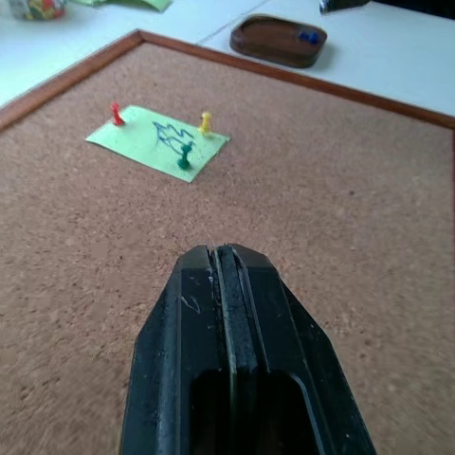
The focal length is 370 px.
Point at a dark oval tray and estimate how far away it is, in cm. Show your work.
Position in the image: (259, 48)
Endpoints: (234, 29), (321, 51)
Size in pixels = sqrt((321 - 234)^2 + (51 - 29)^2) = 90 px
Real size ≈ 8.1 cm
Depth = focal length * real size / size in pixels = 370 * 8.1 / 90 = 33.3 cm
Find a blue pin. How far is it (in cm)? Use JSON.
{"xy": [309, 37], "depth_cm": 34.4}
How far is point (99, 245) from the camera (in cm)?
17.4
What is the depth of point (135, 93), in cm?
27.6
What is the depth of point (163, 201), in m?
0.199
